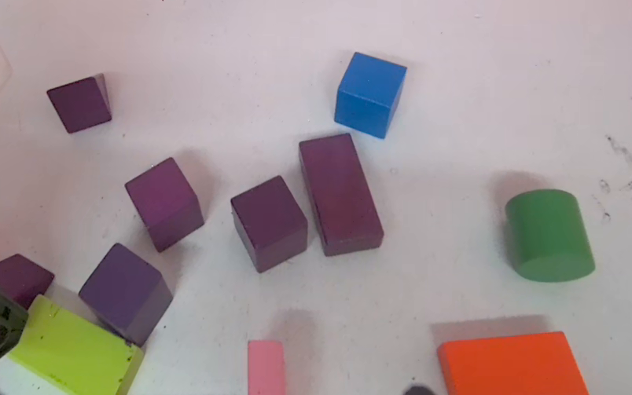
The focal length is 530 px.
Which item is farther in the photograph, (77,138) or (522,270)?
(77,138)

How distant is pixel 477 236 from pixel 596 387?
0.073 metres

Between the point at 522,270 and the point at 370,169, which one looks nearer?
the point at 522,270

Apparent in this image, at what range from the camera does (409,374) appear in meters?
0.268

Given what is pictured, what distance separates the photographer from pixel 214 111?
33.1 cm

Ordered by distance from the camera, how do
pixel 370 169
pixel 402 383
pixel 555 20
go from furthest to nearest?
pixel 555 20 > pixel 370 169 > pixel 402 383

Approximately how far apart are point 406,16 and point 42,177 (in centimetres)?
26.3

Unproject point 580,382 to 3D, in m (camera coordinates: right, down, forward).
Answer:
(0.103, 0.067, 0.259)

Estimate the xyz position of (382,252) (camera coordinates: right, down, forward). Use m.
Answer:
(0.030, 0.024, 0.294)

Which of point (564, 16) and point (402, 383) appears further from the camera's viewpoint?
point (564, 16)

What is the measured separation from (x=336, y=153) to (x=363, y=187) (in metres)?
0.023

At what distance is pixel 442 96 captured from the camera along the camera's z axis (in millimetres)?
341

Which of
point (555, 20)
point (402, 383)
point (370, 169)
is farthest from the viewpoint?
point (555, 20)

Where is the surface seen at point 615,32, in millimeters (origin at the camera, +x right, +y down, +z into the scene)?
(180, -100, 368)

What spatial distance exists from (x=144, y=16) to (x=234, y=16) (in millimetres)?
69

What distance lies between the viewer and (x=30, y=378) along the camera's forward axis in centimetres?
25.3

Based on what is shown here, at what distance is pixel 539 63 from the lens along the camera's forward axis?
13.97 inches

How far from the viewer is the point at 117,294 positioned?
0.799ft

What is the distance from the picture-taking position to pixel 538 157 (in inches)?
12.74

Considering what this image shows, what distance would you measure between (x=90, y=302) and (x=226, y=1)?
23.2 centimetres

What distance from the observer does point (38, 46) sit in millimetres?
351

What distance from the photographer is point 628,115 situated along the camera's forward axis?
0.339 metres

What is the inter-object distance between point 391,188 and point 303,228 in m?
0.067
